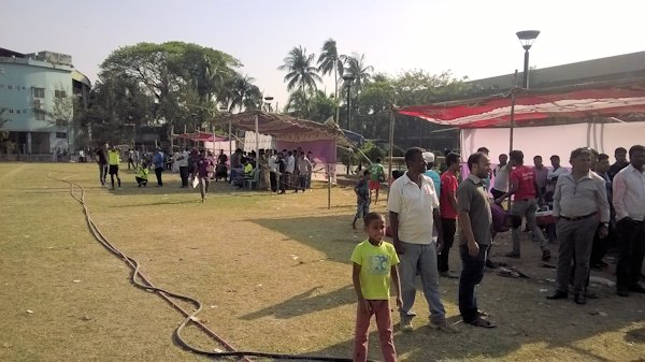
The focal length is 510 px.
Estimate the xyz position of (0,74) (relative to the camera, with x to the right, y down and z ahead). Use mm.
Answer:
(-35161, -11623, 55969)

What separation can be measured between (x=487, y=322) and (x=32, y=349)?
4.19m

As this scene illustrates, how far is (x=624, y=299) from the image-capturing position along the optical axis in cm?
621

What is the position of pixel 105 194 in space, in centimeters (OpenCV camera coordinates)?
(-749, 48, 1772)

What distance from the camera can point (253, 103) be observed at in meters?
63.6

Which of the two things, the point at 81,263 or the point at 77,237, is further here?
the point at 77,237

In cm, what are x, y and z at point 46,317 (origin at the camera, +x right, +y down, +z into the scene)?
(-279, 138, 518)

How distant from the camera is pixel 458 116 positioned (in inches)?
434

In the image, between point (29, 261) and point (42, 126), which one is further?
point (42, 126)

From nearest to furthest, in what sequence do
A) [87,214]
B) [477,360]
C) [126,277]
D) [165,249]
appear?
[477,360] → [126,277] → [165,249] → [87,214]

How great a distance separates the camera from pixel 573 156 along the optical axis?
228 inches

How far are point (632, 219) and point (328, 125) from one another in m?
13.7

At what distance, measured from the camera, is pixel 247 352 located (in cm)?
430

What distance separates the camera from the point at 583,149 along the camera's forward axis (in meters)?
5.71

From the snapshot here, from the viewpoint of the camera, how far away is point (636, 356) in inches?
175

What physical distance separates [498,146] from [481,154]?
10397mm

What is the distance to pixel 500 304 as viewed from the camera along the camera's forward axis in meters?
5.91

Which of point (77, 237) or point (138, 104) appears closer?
point (77, 237)

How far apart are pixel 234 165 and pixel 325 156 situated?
4266 millimetres

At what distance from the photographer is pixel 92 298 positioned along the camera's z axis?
585cm

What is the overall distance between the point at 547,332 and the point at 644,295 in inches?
88.5

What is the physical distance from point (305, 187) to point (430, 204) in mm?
16038

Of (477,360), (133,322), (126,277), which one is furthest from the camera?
(126,277)
